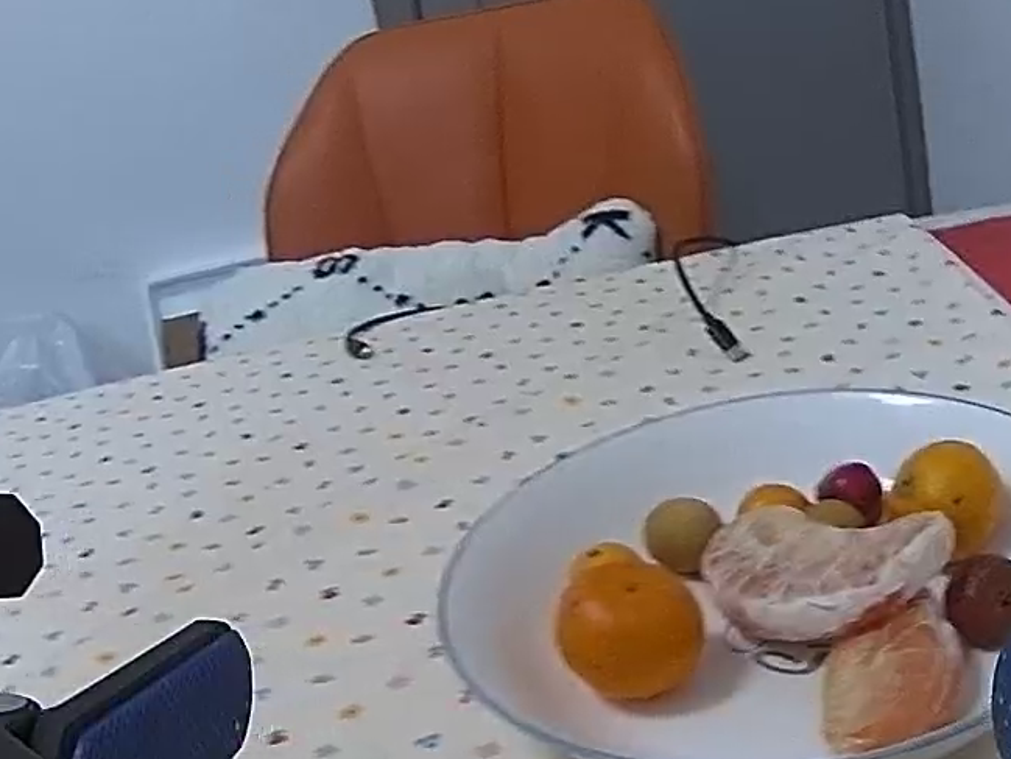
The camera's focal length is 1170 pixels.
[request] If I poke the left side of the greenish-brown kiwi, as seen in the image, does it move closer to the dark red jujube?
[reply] yes
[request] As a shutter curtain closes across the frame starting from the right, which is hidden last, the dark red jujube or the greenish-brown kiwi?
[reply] the greenish-brown kiwi
